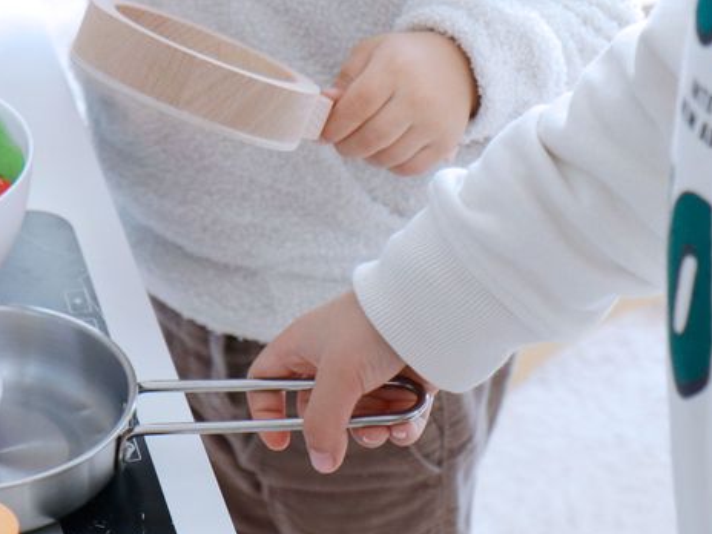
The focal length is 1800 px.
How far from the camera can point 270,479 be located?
1.18 metres

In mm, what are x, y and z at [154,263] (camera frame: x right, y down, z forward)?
(-133, -3, 1183)

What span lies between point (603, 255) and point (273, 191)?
0.37 meters

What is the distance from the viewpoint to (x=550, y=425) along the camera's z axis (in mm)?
2019

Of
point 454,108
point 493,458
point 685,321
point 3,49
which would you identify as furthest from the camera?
point 493,458

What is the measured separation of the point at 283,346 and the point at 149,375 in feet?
0.28

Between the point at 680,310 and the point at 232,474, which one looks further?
the point at 232,474

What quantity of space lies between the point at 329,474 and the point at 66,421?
317mm

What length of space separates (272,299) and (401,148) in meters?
0.20

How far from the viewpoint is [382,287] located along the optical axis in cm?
83

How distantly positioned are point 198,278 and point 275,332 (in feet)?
0.21

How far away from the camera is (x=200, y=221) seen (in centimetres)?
115

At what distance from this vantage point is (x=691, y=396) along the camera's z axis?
65cm

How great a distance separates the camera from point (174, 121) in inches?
44.8

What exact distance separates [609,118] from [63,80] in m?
0.52

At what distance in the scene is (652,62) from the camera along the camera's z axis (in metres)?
0.74

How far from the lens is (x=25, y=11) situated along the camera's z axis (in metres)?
1.27

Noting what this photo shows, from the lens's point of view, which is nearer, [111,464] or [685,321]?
[685,321]

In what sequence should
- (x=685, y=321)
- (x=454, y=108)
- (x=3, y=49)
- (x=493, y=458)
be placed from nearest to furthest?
(x=685, y=321), (x=454, y=108), (x=3, y=49), (x=493, y=458)

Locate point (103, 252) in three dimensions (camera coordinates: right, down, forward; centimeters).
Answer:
(-14, -1, 102)

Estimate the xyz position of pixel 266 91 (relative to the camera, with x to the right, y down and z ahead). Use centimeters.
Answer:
(-4, -9, 89)

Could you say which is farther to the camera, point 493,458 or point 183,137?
point 493,458

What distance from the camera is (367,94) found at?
3.13 ft
